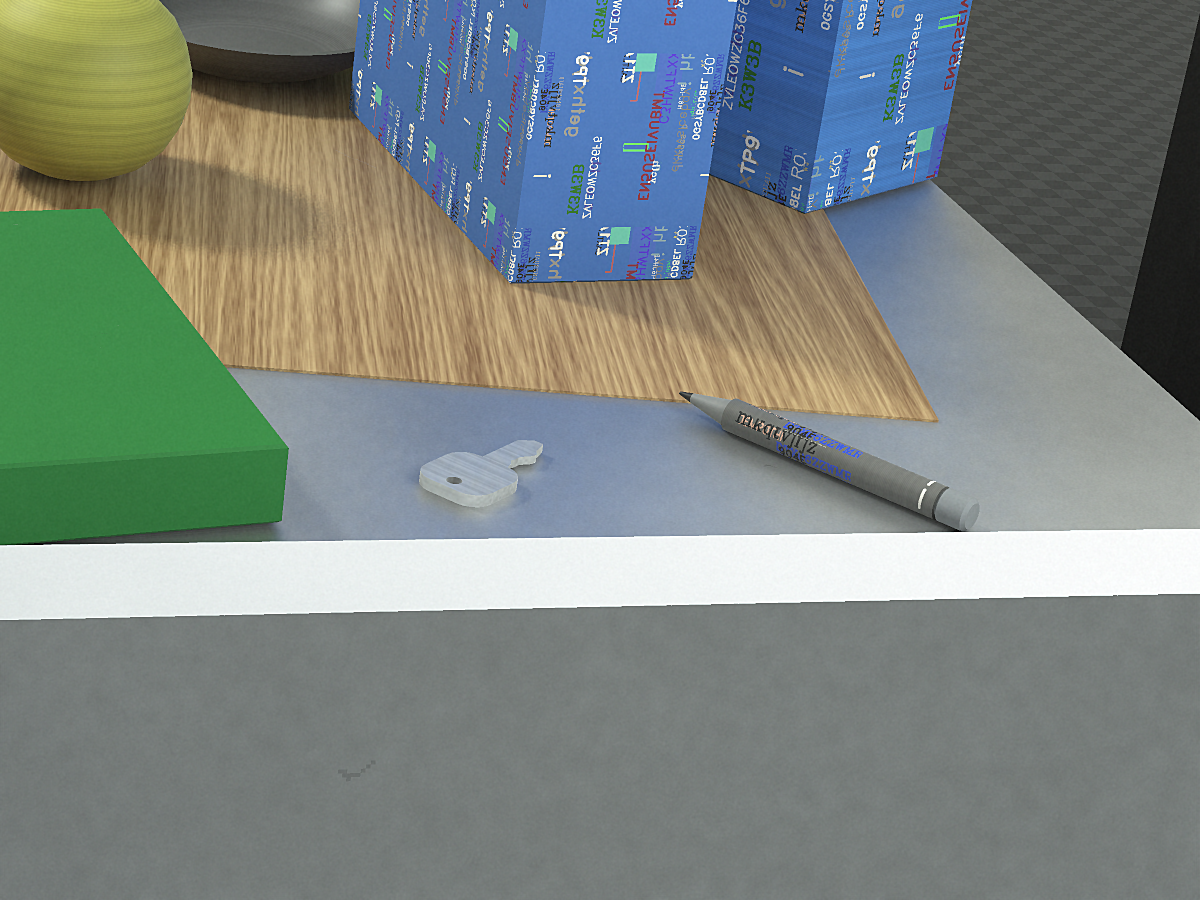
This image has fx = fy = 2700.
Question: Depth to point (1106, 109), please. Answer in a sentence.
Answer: It's roughly 146.3 inches from the lens.

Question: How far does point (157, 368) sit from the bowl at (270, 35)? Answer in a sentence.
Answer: I'd say 13.5 inches.

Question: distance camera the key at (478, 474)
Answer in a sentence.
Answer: I'd say 26.1 inches.

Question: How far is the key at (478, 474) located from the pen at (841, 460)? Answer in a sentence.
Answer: It comes to 3.8 inches.

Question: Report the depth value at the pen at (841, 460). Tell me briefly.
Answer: Maybe 27.3 inches.

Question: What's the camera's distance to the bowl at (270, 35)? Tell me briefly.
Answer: Somewhere near 38.1 inches.

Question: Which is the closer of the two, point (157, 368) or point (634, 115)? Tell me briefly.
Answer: Point (157, 368), by the look of it.

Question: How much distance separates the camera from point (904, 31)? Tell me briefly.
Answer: Close to 34.8 inches.

